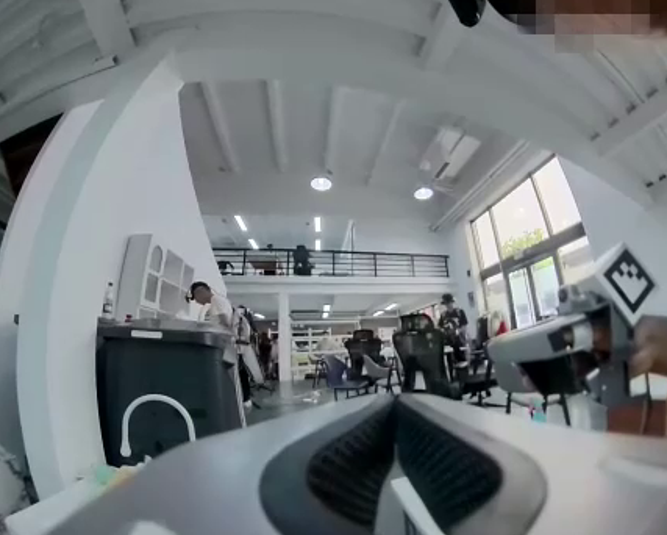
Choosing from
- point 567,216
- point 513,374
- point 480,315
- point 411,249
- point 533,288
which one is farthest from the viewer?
point 411,249

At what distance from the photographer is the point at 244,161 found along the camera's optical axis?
643.3 centimetres

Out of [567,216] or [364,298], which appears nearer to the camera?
[567,216]

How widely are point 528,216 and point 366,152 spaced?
441.9cm

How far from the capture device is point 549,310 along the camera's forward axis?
3666mm

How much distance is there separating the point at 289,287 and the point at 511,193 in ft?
20.409

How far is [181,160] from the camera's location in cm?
274.7

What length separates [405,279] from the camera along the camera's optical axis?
6688mm

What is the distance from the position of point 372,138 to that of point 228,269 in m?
5.070

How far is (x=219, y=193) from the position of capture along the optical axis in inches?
251.23

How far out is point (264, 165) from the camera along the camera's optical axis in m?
6.587

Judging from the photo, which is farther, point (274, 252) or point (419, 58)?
point (274, 252)

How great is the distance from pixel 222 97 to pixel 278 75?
500.9 cm

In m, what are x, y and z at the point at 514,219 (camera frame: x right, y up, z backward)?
(4.393, 1.255, -4.679)

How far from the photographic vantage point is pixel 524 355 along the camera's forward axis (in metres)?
0.167

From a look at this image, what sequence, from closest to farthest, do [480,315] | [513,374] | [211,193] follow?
[513,374], [480,315], [211,193]

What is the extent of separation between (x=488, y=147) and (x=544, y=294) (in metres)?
3.684

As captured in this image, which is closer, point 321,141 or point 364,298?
point 321,141

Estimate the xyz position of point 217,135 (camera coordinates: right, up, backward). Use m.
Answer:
(-2.988, 3.248, -5.467)

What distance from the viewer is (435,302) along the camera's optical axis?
703.7 centimetres

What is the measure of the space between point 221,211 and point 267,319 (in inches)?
125.66

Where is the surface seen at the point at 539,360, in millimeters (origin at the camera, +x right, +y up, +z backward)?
(201, -94, -168)

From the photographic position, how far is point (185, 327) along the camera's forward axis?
37.17 inches
